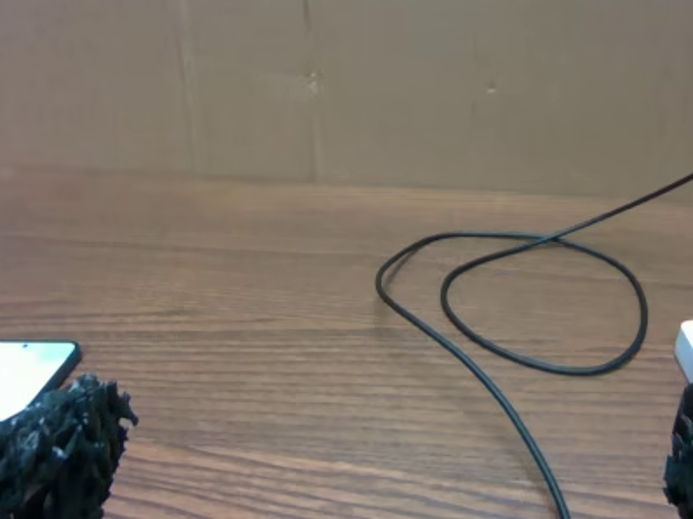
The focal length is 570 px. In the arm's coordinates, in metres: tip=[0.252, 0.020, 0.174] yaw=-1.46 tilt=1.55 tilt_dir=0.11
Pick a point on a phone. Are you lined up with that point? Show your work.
Phone: pixel (7, 370)
Going straight down, the gripper lands: below the image
Offset right in the image: about -0.251 m
Offset up in the image: about 0.201 m
Image right, in the arm's axes = (cos(yaw), sin(yaw)) = (cos(-1.46), sin(-1.46)) = (0.111, -0.994)
Image up, in the arm's axes = (-sin(yaw), cos(yaw)) = (0.994, 0.111)
Move = offset right * image right + offset up * image up = -0.251 * (0.111, -0.994) + 0.201 * (0.994, 0.111) = (0.172, 0.272) m
Goal = tip + move = (0.252, 0.020) + (0.172, 0.272) = (0.424, 0.292) m
Length of the move = sqrt(0.172^2 + 0.272^2) = 0.322 m
Lined up (within 0.02 m)? 0.322 >= 0.02, so no
